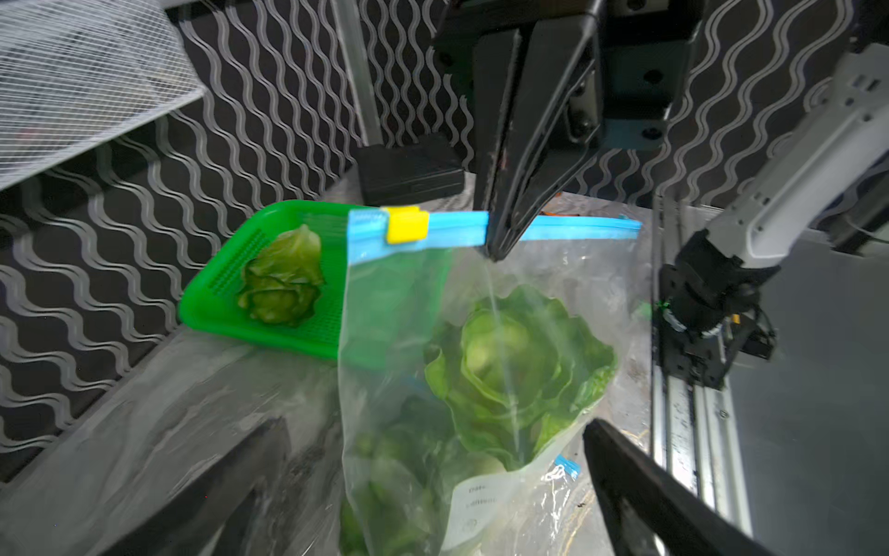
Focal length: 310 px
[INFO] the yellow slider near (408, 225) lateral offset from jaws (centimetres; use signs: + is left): 1
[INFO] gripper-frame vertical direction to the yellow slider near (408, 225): up
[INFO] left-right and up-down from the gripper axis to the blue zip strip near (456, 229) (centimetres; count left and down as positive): [-1, -5]
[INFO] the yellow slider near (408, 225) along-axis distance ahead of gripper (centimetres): 3
